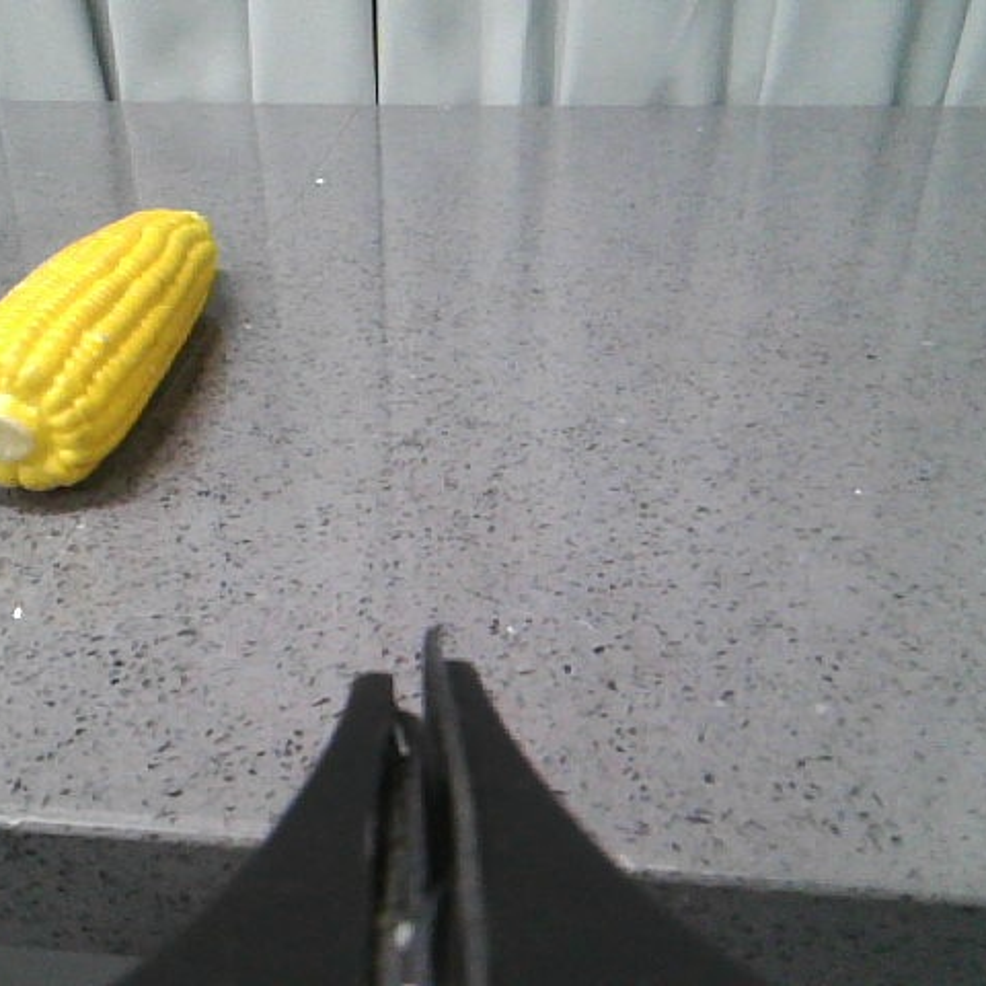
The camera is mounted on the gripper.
Is the corn positioned to the left or right of the gripper in this frame? -> left
Along the approach axis, how far is the corn ahead of the jaws, in centimetres? Just the number. -> 16.5
